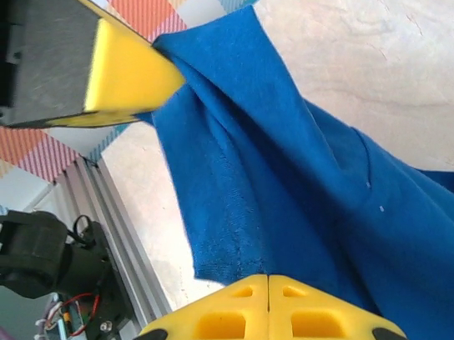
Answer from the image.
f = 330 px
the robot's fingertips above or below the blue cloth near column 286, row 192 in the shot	Below.
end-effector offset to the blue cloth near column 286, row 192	1 centimetre to the right / 1 centimetre up / 4 centimetres forward.
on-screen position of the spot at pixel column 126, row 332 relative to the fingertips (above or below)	Below.
